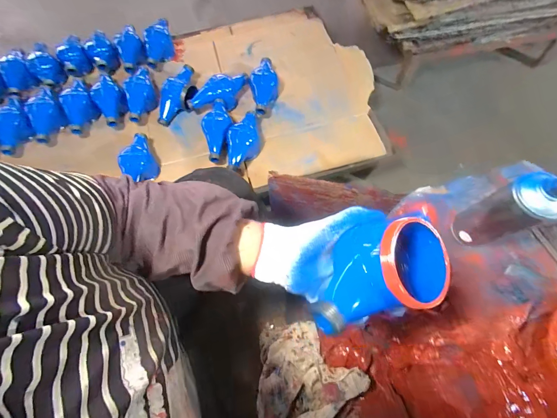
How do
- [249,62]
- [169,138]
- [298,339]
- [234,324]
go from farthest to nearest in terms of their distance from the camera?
[249,62]
[169,138]
[234,324]
[298,339]

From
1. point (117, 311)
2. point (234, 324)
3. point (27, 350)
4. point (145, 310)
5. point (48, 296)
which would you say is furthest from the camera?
point (234, 324)

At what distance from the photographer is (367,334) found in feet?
2.24

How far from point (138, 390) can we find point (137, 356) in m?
0.03

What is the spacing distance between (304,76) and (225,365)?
86.2 cm

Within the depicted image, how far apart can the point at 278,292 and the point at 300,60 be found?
716 mm

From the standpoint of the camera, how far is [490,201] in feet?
1.36

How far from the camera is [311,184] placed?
60.5 centimetres

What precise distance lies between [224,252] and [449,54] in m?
1.07

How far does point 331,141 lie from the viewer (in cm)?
78.4

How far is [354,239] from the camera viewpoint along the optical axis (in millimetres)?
280

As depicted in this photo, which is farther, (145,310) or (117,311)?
(145,310)

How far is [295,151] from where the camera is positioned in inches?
30.52

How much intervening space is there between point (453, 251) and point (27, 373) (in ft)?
1.79

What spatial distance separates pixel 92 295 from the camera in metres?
0.22

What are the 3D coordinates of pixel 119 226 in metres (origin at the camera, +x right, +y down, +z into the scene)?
(-0.174, 0.019, 0.307)

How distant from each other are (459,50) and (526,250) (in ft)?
2.57

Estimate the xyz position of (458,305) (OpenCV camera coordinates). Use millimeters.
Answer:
(260, 139, 405)

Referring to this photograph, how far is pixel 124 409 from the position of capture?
20.1 cm

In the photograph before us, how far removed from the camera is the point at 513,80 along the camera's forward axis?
1.06 metres

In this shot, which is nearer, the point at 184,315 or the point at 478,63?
the point at 184,315

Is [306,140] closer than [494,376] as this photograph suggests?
No

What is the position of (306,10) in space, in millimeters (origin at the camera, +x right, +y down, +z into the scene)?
(98, -698, 987)
